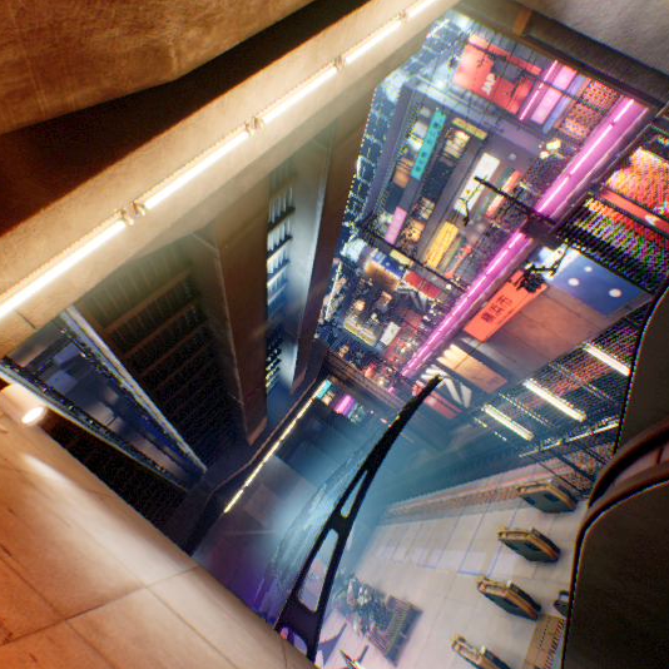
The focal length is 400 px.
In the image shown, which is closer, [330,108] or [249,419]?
[330,108]

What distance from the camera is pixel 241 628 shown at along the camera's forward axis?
4.17 meters

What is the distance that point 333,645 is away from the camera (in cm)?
2894

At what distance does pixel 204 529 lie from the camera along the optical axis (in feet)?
102

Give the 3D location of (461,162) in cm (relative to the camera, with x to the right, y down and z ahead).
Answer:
(952, -1295, 3051)

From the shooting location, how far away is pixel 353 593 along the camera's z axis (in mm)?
22608

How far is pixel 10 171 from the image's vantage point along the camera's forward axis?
4423 millimetres

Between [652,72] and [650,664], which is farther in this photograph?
[652,72]

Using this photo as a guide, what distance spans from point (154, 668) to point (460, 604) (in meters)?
19.3

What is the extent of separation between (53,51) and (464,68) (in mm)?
29834

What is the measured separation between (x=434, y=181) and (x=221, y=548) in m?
38.7

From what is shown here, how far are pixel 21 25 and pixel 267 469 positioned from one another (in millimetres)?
41913

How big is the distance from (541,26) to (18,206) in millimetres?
14261

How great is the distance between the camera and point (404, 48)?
11250 mm

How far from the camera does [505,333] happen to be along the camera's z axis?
25.0 meters

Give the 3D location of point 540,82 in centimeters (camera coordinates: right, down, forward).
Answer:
(1180, -1449, 2345)

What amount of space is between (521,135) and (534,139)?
0.90 meters

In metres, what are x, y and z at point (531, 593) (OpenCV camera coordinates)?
(6.74, 8.87, 13.82)

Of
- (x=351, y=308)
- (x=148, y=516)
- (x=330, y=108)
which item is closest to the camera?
(x=330, y=108)

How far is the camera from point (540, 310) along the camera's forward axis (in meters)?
22.2

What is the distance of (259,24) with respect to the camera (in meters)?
6.23

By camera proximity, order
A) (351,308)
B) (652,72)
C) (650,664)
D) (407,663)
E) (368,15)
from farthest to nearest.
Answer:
(351,308)
(407,663)
(652,72)
(368,15)
(650,664)

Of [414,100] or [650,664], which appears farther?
[414,100]
